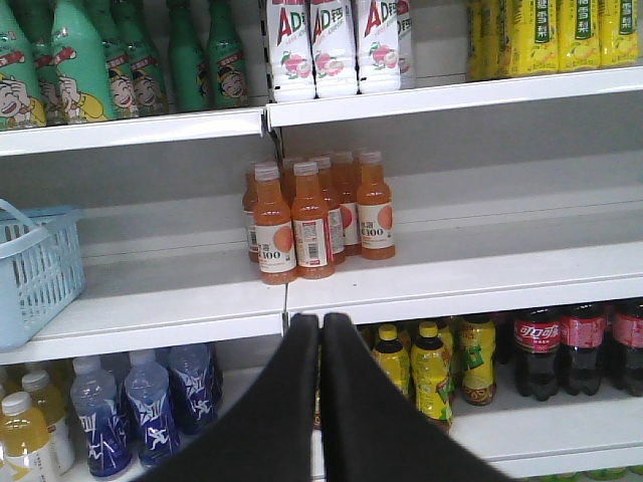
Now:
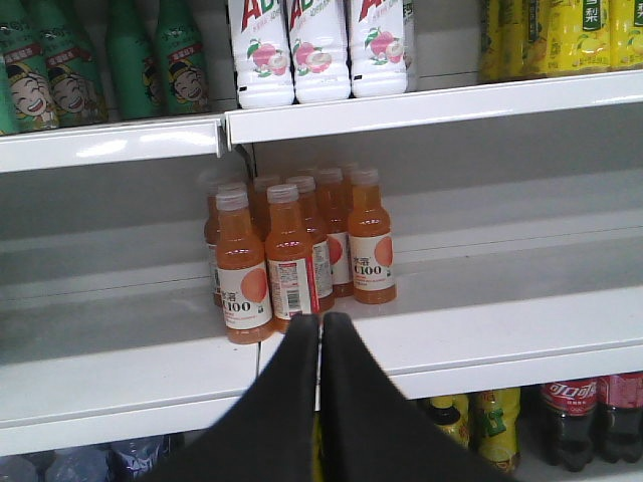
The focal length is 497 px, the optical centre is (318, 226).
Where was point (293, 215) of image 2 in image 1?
[314, 185]
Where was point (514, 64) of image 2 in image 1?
[491, 67]
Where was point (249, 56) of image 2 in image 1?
[282, 64]
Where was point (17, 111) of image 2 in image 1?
[113, 104]
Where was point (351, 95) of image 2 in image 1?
[358, 92]
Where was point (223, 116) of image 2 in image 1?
[265, 108]
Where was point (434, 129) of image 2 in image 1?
[430, 120]
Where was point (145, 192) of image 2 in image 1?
[194, 171]
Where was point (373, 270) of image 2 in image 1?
[376, 232]
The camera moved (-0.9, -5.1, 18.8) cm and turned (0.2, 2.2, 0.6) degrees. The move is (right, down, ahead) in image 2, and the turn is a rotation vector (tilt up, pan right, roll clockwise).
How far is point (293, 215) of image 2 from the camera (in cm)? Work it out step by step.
Match in image 1: (314, 185)
Lens distortion: small
Corrected for the turn = (314, 185) rotated by (-0.2, -2.2, -0.6) degrees = (294, 187)
Disparity in y = 187 - 215 = -28 px
Pixels from centre = 187 - 226 = -39 px
Depth = (focal length × move down - pixels from centre × move ahead) / disparity = (497 × (-5.1) - (-39) × 18.8) / (-28) = (-2534.7 - (-733.2)) / (-28) = -1801.5 / (-28) = 64.3 cm
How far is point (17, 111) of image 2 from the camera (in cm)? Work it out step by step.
Match in image 1: (113, 104)
Lens distortion: small
Corrected for the turn = (113, 104) rotated by (-0.2, -2.2, -0.6) degrees = (89, 106)
Disparity in x = 89 - 17 = 72 px
Pixels from centre = 89 - 318 = -229 px
Depth = (focal length × move right - pixels from centre × move ahead) / disparity = (497 × (-0.9) - (-229) × 18.8) / 72 = (-447.3 - (-4305.2)) / 72 = 3857.9 / 72 = 53.6 cm
